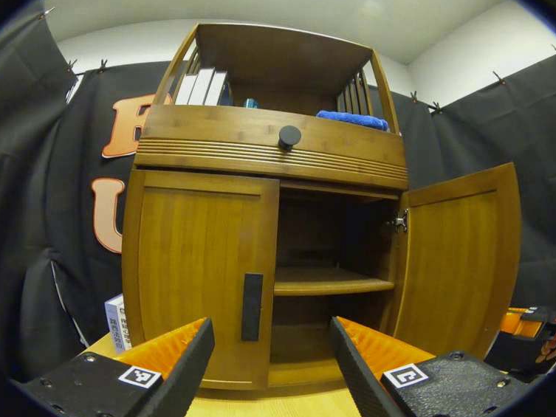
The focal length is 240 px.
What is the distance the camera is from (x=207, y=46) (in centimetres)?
57.1

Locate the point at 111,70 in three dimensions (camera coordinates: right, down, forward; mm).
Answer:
(-764, -716, 704)

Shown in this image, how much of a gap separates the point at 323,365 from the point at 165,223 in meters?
0.54

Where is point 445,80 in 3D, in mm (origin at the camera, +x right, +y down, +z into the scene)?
(1283, -1113, 1221)

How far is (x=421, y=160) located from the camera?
0.95 meters

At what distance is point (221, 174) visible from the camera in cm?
39.9

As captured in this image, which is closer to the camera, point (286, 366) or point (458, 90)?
point (286, 366)

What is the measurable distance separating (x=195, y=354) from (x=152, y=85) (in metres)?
1.03

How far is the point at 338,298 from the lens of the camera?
70.9 centimetres

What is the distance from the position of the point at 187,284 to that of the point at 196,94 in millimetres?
462

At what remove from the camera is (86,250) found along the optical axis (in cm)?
69.3

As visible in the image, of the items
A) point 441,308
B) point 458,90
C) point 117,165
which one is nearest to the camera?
point 441,308

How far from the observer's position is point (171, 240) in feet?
1.20

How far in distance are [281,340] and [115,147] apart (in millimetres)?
948

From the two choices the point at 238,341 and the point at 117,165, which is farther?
the point at 117,165

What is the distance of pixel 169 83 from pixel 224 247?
0.43m

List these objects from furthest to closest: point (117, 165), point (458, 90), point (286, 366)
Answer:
point (458, 90)
point (117, 165)
point (286, 366)

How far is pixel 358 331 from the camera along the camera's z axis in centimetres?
12.2

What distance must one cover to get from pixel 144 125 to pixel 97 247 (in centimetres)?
64.8

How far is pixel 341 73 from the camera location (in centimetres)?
69.1

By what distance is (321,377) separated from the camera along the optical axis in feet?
1.37

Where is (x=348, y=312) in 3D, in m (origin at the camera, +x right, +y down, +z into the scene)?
(0.205, 0.348, 0.621)

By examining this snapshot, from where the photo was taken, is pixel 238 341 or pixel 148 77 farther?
pixel 148 77
